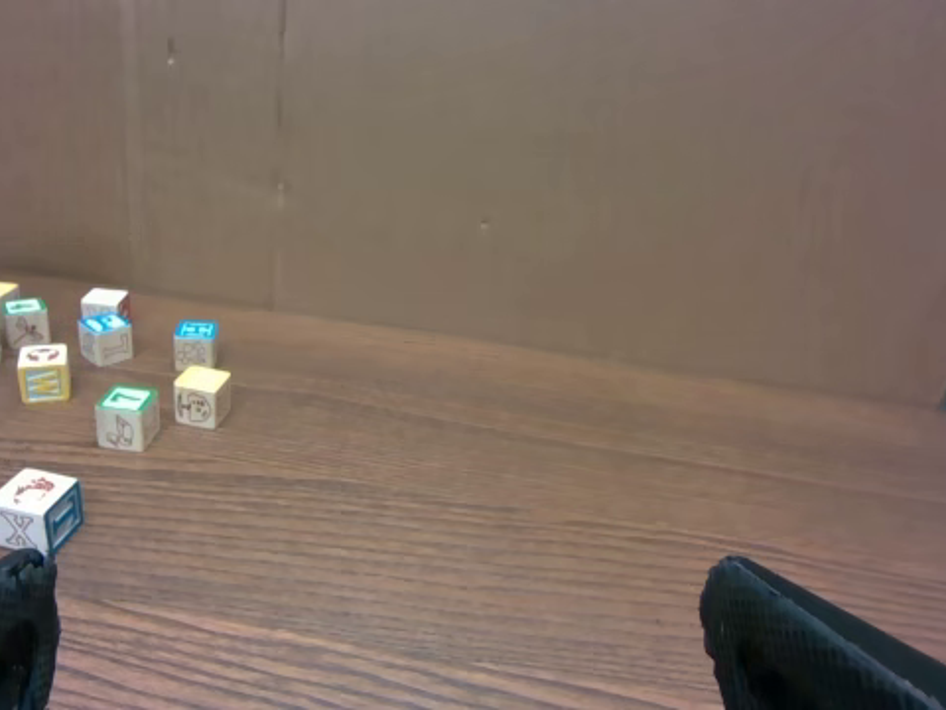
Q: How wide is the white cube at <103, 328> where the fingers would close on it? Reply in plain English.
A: Maybe 3.8 cm.
